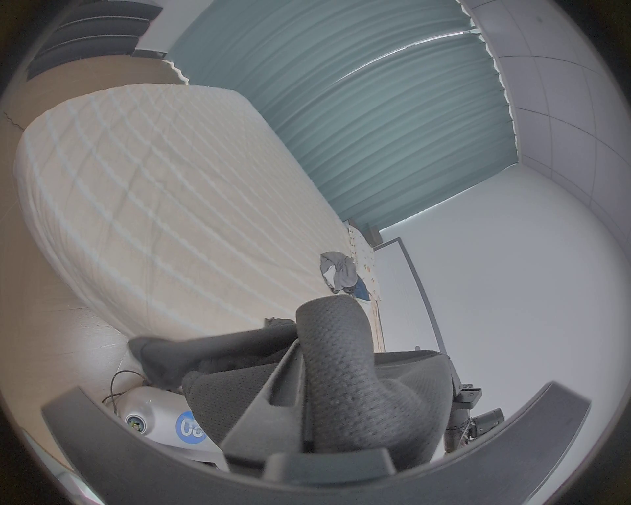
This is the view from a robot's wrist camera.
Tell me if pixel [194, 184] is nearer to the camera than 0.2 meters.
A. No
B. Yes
A.

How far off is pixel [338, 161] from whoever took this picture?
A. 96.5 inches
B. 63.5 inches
B.

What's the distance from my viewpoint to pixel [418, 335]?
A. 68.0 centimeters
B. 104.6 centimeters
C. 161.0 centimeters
B.

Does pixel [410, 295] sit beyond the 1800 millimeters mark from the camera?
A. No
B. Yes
A.

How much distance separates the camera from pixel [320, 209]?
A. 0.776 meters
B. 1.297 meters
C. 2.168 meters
B.

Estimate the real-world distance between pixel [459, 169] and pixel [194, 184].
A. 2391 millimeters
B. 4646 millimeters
A.

